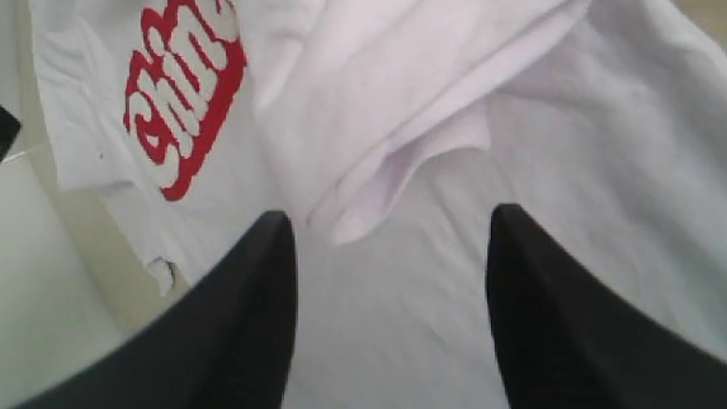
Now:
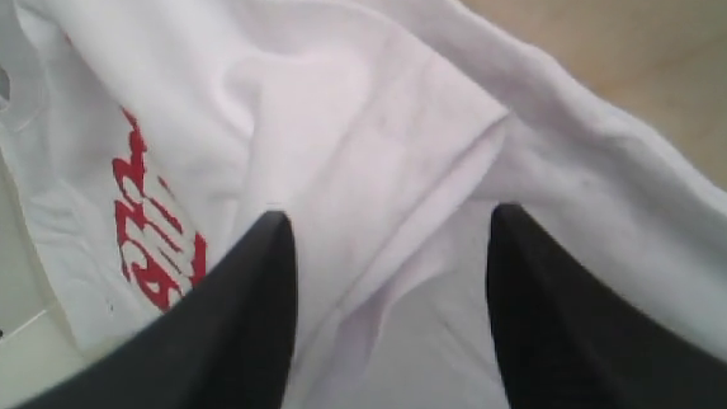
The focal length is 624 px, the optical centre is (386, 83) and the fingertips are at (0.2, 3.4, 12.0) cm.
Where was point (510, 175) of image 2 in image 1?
[564, 76]
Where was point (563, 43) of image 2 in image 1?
out of view
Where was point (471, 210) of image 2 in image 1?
[511, 105]
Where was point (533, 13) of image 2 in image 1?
out of view
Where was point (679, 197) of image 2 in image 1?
out of view
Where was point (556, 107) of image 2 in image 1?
[634, 12]
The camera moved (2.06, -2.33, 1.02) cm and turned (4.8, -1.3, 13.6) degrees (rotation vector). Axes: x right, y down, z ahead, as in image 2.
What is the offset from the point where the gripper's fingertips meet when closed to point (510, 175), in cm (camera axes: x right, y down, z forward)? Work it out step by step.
Same point in image 1: (564, 76)
Lens distortion: small
Without the rotation = (564, 76) rotated by (-4.8, 1.3, -13.6) degrees = (579, 84)
Parallax in y = 84 − 175 = -91 px
Pixels from centre = 84 − 83 = 1 px
Depth = (focal length × move down − pixels from centre × move ahead) ÷ parallax = (624 × (-2.33) − 1 × 1.02) ÷ (-91) = (-1453.92 − 1.02) ÷ (-91) = -1454.94 ÷ (-91) = 16.0 cm
Right of the camera = (x − centre x) × depth ÷ focal length = (510 − 386) × 16.0 ÷ 624 = 3.2 cm
Down from the camera = (y − centre y) × depth ÷ focal length = (175 − 83) × 16.0 ÷ 624 = 2.4 cm
Offset = (right, down, depth) − fingertips = (3.2, 2.4, 16.0) − (0.2, 3.4, 12.0) = (3.0, -1.0, 4.0) cm
Is that point where the fingertips would close? no
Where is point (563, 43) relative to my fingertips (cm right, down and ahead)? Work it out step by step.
Same point in image 1: out of view, so can't triangulate
Depth by eye ≈ 13.6 cm
Right of the camera = (x − centre x) × depth ÷ focal length = (563 − 386) × 13.6 ÷ 624 = 3.9 cm
Down from the camera = (y − centre y) × depth ÷ focal length = (43 − 83) × 13.6 ÷ 624 = -0.9 cm
Offset = (right, down, depth) − fingertips = (3.9, -0.9, 13.6) − (0.2, 3.4, 12.0) = (3.7, -4.3, 1.6) cm
Is that point where the fingertips would close? no
